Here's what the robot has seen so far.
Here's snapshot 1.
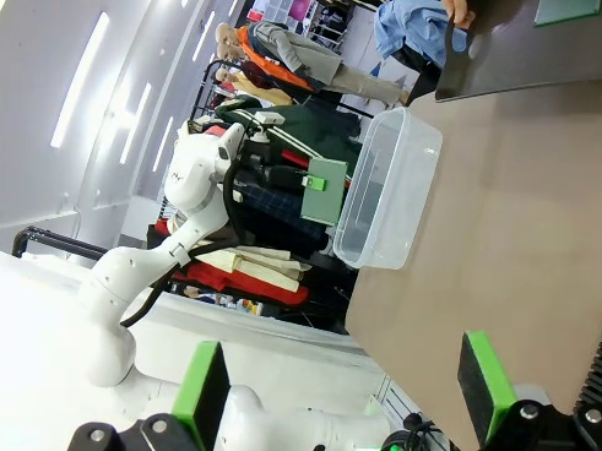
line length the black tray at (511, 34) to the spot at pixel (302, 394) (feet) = 6.0
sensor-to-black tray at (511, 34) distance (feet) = 1.8
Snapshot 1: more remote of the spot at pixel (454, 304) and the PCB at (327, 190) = PCB at (327, 190)
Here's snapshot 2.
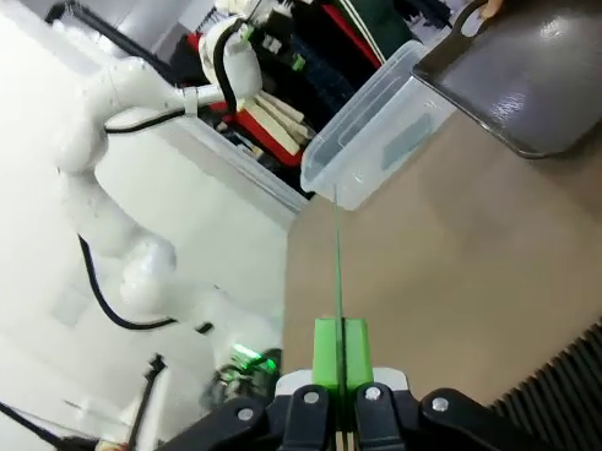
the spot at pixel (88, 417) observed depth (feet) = 5.1
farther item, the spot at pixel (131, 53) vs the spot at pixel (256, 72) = spot at pixel (131, 53)
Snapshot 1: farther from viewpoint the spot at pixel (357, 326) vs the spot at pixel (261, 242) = spot at pixel (261, 242)
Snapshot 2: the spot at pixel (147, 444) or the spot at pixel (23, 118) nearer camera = spot at pixel (147, 444)
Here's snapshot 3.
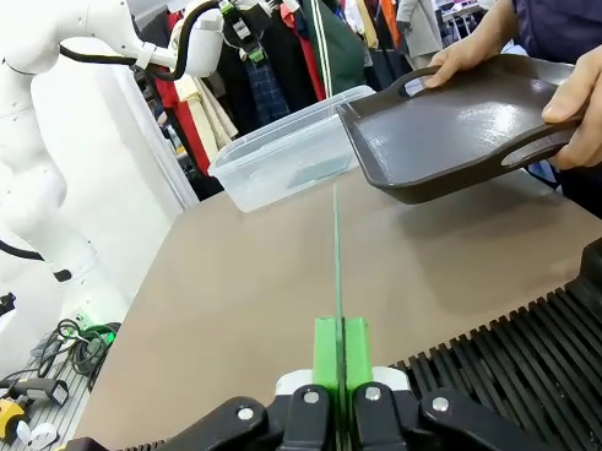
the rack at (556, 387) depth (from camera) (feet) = 0.7
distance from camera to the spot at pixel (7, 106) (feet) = 2.4
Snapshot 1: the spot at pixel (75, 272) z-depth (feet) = 6.8
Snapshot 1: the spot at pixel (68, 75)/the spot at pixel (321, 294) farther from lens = spot at pixel (68, 75)
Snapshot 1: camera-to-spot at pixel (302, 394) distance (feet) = 6.5
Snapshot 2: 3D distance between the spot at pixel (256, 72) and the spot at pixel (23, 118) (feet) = 5.1
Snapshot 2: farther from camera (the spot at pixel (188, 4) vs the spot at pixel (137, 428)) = spot at pixel (188, 4)
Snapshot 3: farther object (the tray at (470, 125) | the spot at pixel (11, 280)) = spot at pixel (11, 280)
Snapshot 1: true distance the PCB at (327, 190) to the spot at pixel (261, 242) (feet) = 4.2
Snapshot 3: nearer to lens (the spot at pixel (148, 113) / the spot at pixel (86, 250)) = spot at pixel (86, 250)
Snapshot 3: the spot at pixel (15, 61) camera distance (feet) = 2.4
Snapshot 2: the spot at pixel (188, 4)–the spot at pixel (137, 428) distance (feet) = 19.7
